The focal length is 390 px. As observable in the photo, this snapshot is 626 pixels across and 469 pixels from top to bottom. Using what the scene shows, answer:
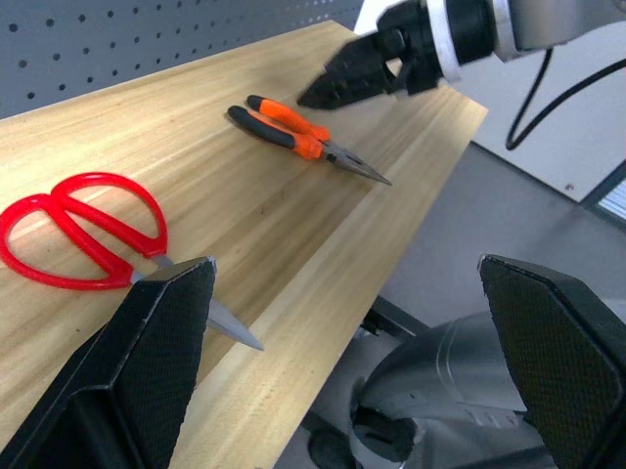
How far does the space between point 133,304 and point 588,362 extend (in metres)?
0.081

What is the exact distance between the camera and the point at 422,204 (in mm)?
367

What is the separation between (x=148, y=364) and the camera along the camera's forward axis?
0.067 metres

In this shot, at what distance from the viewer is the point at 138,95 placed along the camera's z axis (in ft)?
1.148

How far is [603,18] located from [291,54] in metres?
0.350

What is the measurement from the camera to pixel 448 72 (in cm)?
27.4

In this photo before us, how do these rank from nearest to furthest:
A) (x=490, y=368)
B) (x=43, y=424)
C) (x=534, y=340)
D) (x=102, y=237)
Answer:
(x=43, y=424) → (x=534, y=340) → (x=102, y=237) → (x=490, y=368)

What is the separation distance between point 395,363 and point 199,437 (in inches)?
11.43

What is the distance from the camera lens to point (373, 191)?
35.9 cm

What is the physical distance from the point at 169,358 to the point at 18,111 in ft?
1.046

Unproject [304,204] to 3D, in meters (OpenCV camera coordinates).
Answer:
(-0.004, -0.027, 0.320)

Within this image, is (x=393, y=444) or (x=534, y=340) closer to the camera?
(x=534, y=340)

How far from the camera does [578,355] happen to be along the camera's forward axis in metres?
0.066

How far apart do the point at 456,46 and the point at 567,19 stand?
65mm

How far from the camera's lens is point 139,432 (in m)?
0.064

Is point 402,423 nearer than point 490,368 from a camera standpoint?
No

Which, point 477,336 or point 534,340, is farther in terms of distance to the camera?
point 477,336

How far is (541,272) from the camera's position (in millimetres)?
83

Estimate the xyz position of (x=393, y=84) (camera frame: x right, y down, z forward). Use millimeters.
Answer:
(63, -116, 289)

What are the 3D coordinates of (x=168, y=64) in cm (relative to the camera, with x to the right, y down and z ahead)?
(-14.3, -17.5, 38.8)

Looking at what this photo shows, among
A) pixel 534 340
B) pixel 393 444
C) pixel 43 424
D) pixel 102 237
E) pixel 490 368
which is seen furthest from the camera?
pixel 393 444

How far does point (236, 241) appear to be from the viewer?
0.275 metres

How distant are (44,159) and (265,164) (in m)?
0.165
